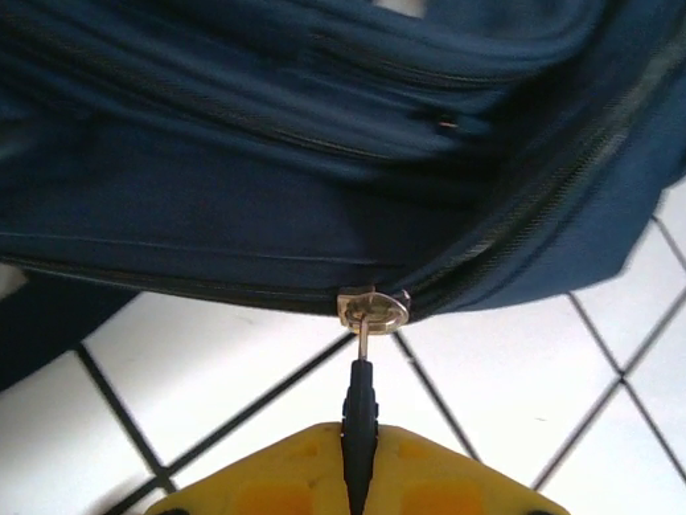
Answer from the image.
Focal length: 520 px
Q: Now find how far the spot at <164, 374> is from the metal slider at <373, 307>. Use millimetres.
A: Measured in 3D, the distance from the metal slider at <373, 307> to the spot at <164, 374> is 97 millimeters.
Q: how far away is the spot at <123, 505> from the camera in this shot
Use millimetres.
A: The camera sees the spot at <123, 505> at a depth of 153 millimeters.
Q: I need the actual distance from the spot at <4, 384> to the spot at <288, 317>, not the on-screen one. Use millimetres.
A: From the spot at <4, 384> to the spot at <288, 317> it is 90 millimeters.
